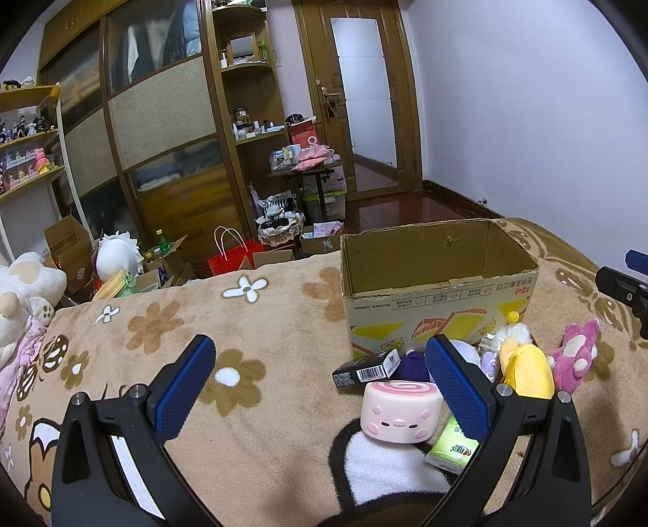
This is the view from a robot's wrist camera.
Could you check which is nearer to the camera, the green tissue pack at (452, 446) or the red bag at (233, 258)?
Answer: The green tissue pack
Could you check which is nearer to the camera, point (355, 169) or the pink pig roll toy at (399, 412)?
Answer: The pink pig roll toy at (399, 412)
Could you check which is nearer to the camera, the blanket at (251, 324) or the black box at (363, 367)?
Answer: The black box
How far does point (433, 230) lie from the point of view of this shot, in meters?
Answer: Roughly 0.344 meters
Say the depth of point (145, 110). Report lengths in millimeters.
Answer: Roughly 918 millimeters
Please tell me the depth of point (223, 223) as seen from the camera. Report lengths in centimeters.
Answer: Roughly 140.6 centimeters
